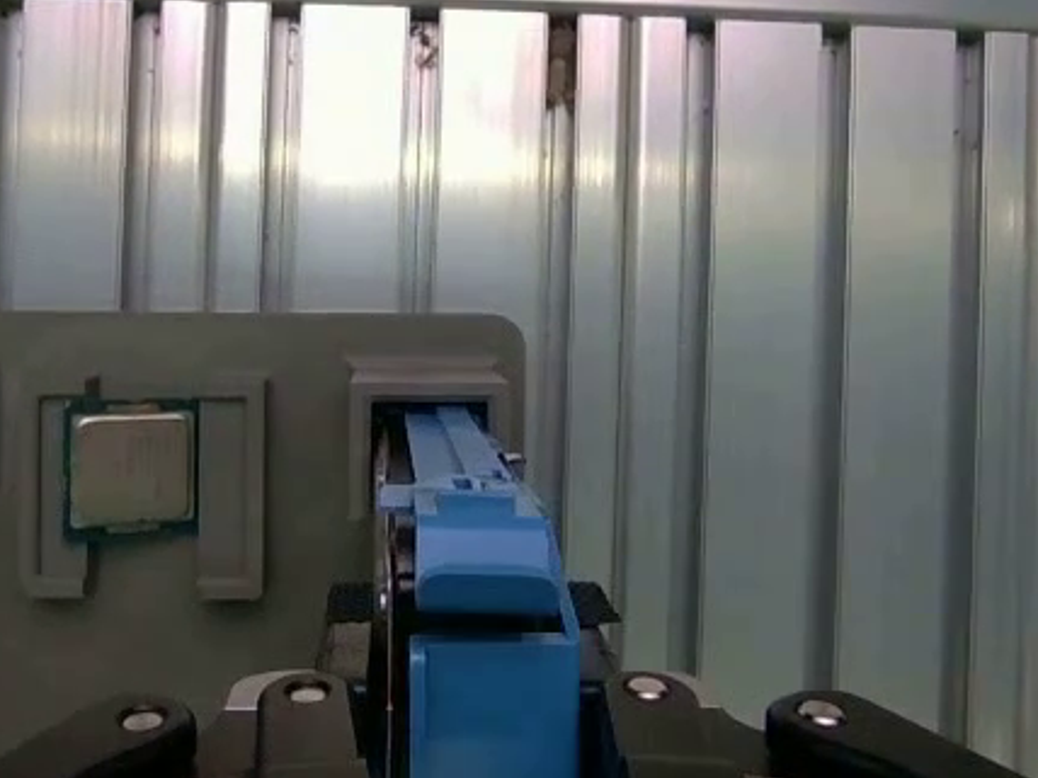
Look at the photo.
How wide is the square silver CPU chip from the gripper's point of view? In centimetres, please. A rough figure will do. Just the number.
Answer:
3
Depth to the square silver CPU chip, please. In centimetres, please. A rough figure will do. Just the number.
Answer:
26
